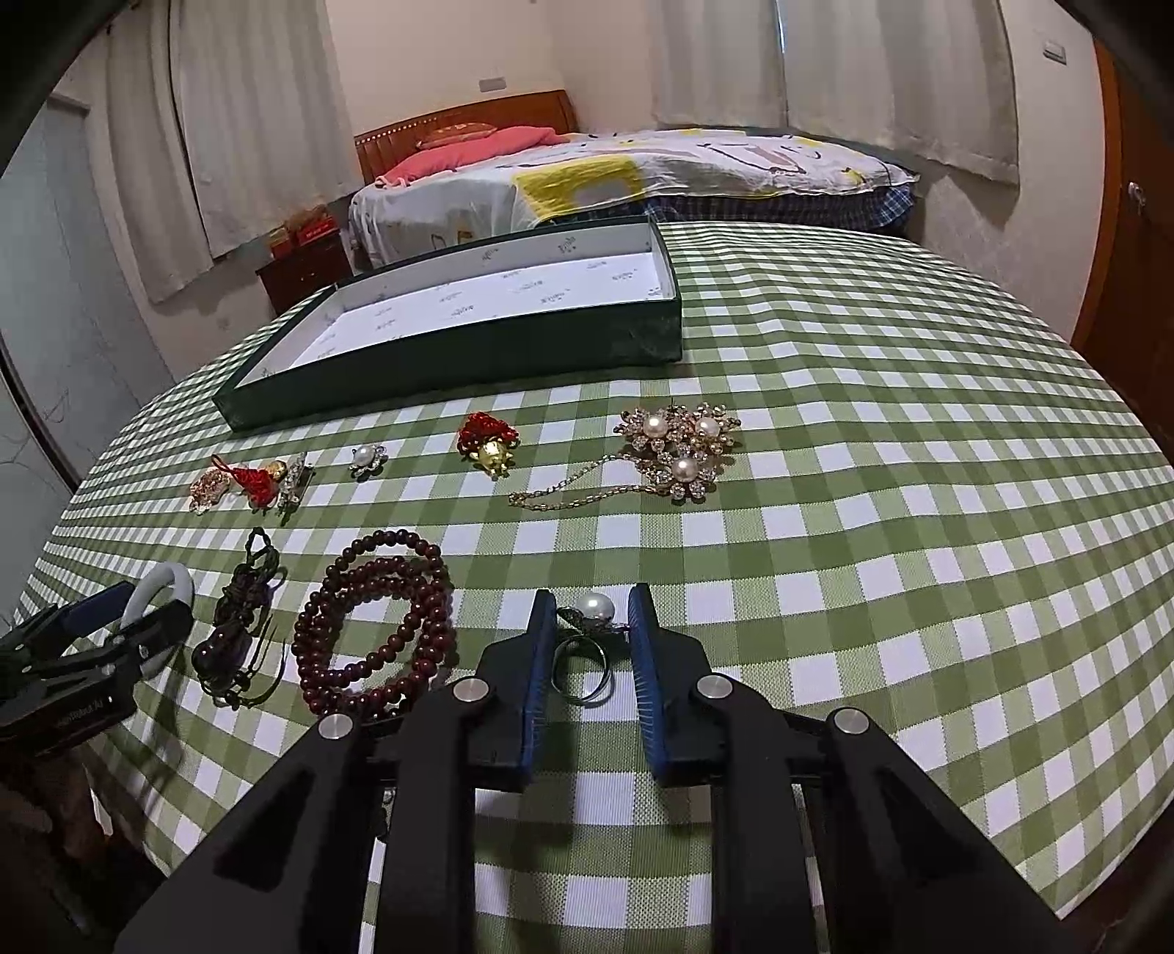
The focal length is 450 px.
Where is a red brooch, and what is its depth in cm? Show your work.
Pixel: (486, 442)
Endpoints: (476, 464), (502, 420)
Span in pixels = sqrt((502 - 476)^2 + (464 - 420)^2) = 51 px
True span ≈ 2.2 cm
Distance from the camera = focal length * true span / span in pixels = 450 * 2.2 / 51 = 19.4 cm
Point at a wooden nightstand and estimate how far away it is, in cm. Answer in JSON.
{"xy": [320, 263], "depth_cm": 169.2}
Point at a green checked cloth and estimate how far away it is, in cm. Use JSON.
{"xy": [935, 534], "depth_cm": 12.8}
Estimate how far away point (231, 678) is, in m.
0.122
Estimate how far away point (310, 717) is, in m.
0.114
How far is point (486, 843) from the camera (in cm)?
8.6
